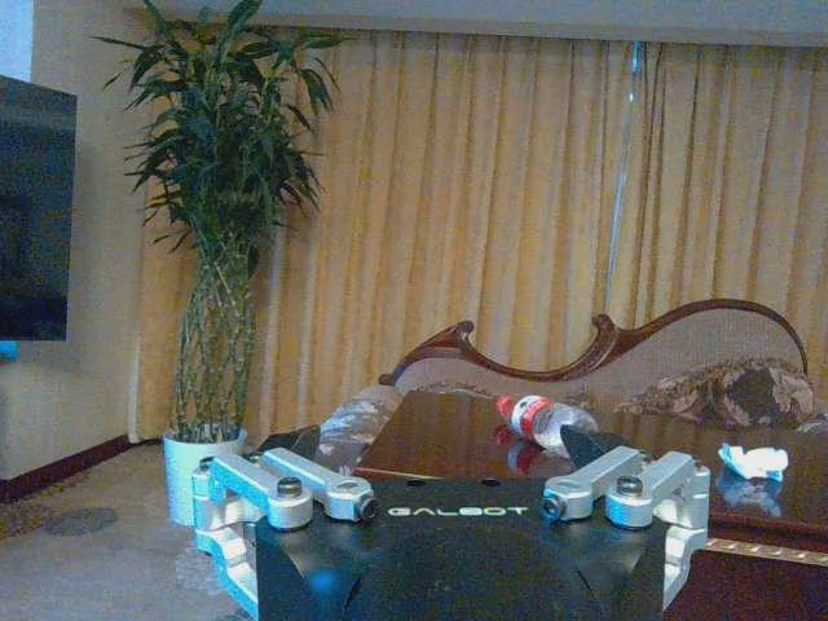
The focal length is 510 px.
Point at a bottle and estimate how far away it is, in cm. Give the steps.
Pixel: (536, 417)
Opposite edges: (538, 444), (551, 400)
Apparent span = √((551 - 538)² + (444 - 400)²) = 46 px
Physical span ≈ 5.9 cm
Depth = focal length × physical span / apparent span = 510 × 5.9 / 46 = 65.4 cm
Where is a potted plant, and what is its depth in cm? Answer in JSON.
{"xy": [223, 158], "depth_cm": 191.9}
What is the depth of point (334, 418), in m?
1.553
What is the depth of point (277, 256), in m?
2.696
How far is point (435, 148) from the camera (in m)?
2.607
